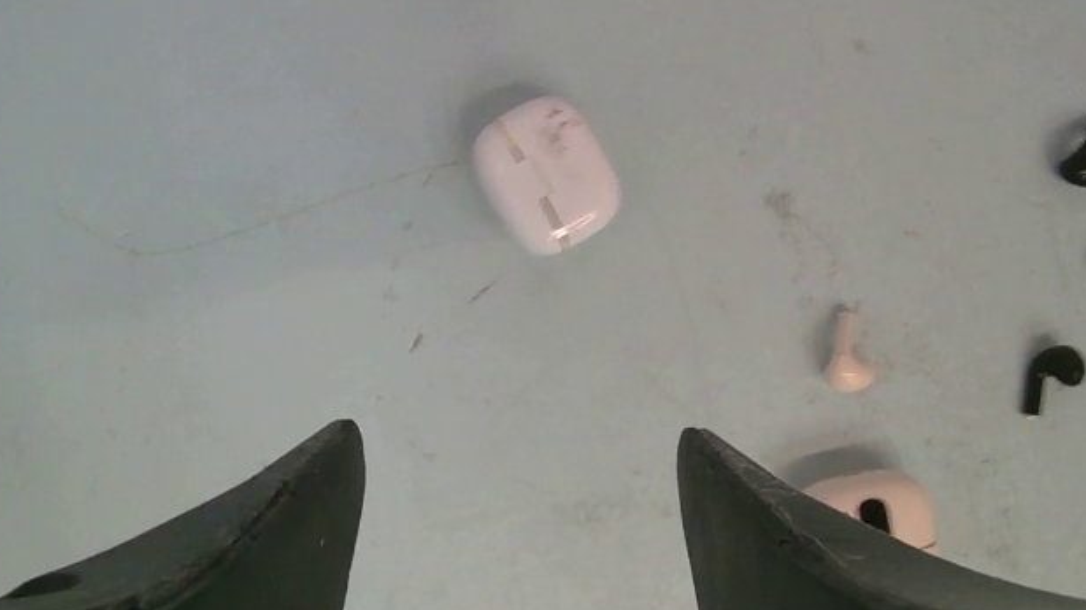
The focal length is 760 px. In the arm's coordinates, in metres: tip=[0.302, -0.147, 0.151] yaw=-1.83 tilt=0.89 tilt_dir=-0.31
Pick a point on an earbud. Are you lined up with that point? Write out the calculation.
Earbud: pixel (848, 372)
Going straight down, the gripper lands at: (494, 399)
Offset right in the image ≈ 0.135 m
Offset up in the image ≈ 0.010 m
Image right, in the arm's axes = (cos(yaw), sin(yaw)) = (cos(-1.83), sin(-1.83)) = (-0.256, -0.967)
Image up, in the arm's axes = (-sin(yaw), cos(yaw)) = (0.967, -0.256)
Move = offset right × image right + offset up × image up = 0.135 × (-0.256, -0.967) + 0.010 × (0.967, -0.256) = (-0.025, -0.133) m
New position = tip + move = (0.302, -0.147) + (-0.025, -0.133) = (0.277, -0.280) m
Distance to move = √((-0.025)² + (-0.133)²) = 0.135 m
Lined up (within 0.02 m)? 0.135 ≥ 0.02, so no
